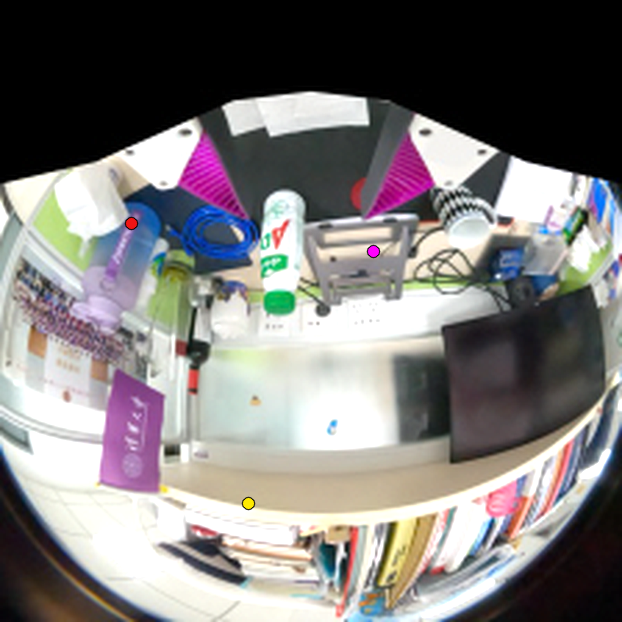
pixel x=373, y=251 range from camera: 50.2 centimetres.
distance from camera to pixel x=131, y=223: 29.1 centimetres.
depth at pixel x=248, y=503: 27.0 centimetres.
